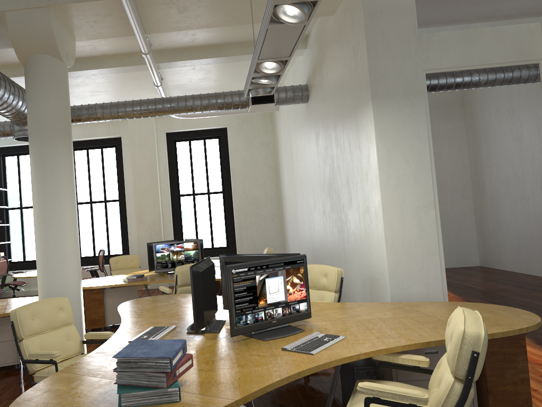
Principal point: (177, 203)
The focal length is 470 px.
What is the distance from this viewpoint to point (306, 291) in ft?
12.2

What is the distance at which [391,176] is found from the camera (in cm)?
494

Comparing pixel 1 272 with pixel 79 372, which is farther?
pixel 1 272

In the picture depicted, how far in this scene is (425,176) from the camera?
4.91 m

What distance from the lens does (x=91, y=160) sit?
18740mm

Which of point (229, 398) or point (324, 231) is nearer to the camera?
point (229, 398)

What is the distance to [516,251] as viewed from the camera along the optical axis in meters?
10.0

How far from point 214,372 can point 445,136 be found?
37.0 ft

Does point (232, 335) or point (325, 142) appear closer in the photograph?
point (232, 335)

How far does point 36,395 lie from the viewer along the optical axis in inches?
101

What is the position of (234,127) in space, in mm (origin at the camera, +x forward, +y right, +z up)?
(11976, 1454, 1938)

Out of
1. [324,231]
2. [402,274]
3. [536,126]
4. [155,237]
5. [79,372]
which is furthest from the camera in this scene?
[155,237]

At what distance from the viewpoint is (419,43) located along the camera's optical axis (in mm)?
4961

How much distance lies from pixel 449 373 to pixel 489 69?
706 cm

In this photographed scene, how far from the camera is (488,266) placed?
11093 mm

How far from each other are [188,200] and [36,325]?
15652 mm

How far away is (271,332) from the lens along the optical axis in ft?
11.4

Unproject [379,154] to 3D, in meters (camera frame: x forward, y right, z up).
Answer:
(4.95, 2.13, 0.52)

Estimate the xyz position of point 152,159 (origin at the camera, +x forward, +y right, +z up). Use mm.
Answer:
(11853, -633, 1116)

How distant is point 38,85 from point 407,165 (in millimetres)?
4200

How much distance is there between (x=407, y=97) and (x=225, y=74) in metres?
4.77

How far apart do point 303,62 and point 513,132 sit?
5310 mm

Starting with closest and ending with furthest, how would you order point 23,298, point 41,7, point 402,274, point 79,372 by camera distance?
point 79,372, point 402,274, point 41,7, point 23,298
